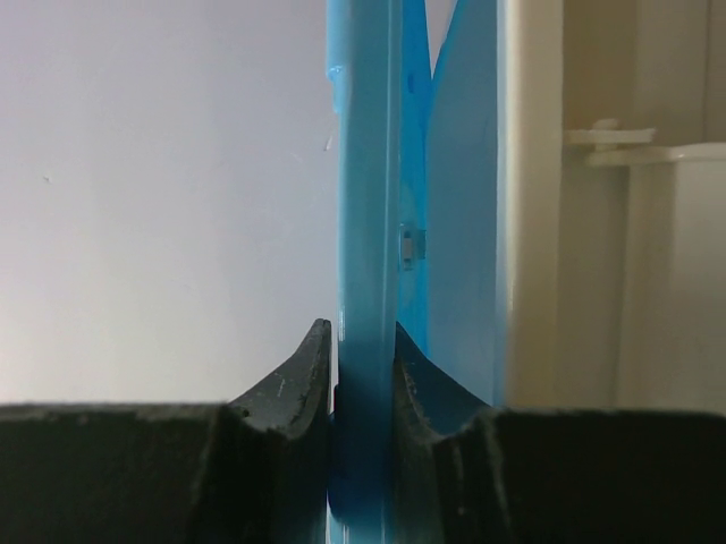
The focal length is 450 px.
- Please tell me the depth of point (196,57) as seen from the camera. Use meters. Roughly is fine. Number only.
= 0.44
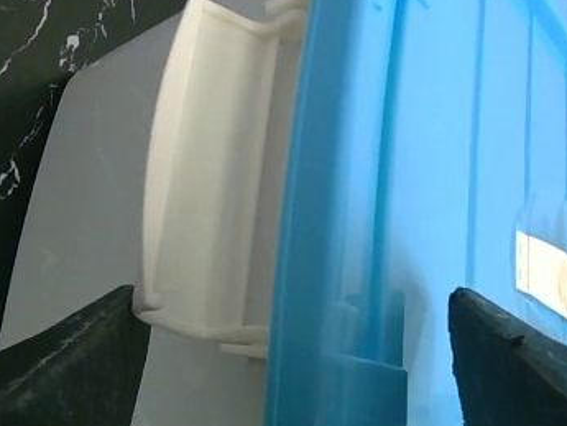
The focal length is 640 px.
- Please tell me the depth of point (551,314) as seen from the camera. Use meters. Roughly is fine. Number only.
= 0.22
